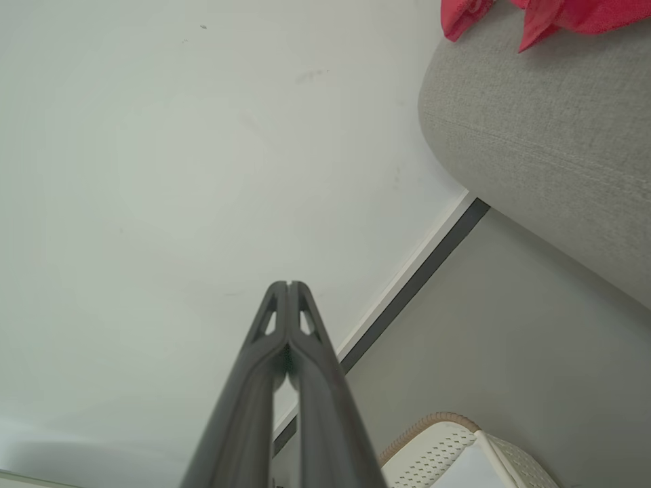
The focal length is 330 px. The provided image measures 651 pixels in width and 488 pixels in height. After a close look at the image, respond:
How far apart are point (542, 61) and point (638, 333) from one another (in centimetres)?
36.7

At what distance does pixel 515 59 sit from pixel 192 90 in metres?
0.419

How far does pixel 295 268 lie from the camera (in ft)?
2.152

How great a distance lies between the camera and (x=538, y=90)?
0.248m

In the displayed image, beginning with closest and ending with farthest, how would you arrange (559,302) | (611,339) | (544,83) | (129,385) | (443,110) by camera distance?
(544,83) < (443,110) < (611,339) < (559,302) < (129,385)

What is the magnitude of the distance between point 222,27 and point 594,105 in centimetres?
45.6

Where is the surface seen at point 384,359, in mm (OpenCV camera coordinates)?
(136, 271, 768)

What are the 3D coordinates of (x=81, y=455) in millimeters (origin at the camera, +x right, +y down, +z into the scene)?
(-672, 583, 785)

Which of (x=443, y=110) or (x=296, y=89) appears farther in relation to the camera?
(x=296, y=89)

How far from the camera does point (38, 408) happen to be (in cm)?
69.1

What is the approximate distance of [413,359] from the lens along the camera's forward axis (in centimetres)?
69.1

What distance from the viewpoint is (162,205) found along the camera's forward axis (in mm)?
552

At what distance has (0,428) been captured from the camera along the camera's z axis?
0.695 m

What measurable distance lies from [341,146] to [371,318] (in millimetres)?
380

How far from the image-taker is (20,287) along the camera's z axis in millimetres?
560

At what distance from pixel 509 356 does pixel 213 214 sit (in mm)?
545

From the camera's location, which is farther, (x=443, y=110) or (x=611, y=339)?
(x=611, y=339)

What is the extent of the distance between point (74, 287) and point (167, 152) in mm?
332

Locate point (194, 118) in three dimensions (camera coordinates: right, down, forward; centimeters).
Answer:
(-20.3, -19.5, 50.8)

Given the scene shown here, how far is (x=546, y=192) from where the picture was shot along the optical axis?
0.253 metres

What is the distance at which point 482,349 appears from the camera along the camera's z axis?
0.574m

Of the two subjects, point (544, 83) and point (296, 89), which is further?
point (296, 89)

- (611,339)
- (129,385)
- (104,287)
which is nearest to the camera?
(611,339)
